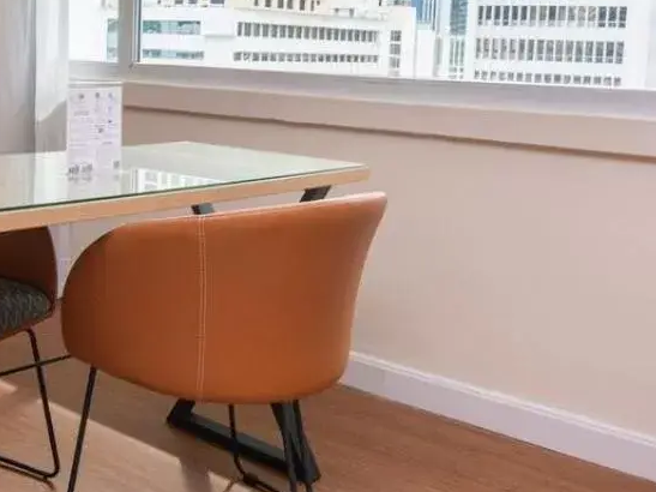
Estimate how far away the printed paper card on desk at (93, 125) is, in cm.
218.6
